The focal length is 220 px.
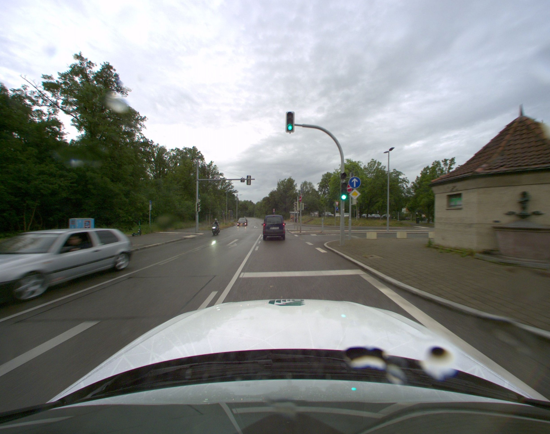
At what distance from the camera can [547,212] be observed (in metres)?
5.71

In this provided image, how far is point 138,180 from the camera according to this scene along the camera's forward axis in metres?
28.6

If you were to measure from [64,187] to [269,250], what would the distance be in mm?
18939

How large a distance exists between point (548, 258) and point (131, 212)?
95.5 feet

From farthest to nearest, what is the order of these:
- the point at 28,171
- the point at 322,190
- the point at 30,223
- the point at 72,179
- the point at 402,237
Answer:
the point at 322,190
the point at 72,179
the point at 30,223
the point at 28,171
the point at 402,237

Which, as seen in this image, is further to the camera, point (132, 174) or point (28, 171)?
point (132, 174)

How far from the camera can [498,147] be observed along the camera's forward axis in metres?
7.13

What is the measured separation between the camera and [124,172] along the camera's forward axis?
24.4 meters

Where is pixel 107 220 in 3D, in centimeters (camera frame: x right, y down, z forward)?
(-1738, 39, 2328)

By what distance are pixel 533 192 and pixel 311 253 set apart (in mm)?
7066

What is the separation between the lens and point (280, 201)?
76281 mm

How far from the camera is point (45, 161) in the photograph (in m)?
21.1

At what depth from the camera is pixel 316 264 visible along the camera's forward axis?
705 cm

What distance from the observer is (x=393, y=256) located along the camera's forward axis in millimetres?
7080

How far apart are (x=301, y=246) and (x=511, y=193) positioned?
828cm

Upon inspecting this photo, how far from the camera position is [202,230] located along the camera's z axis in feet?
87.8

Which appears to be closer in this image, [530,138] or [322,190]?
[530,138]

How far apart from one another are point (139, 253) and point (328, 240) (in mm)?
10795

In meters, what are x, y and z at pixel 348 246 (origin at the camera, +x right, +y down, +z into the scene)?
(3.53, 1.40, 10.21)

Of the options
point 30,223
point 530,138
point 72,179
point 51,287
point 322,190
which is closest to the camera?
point 51,287

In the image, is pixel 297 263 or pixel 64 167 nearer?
pixel 297 263

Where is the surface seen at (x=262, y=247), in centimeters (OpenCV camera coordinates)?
(-66, 160, 1165)

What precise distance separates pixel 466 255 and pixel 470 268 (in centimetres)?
190
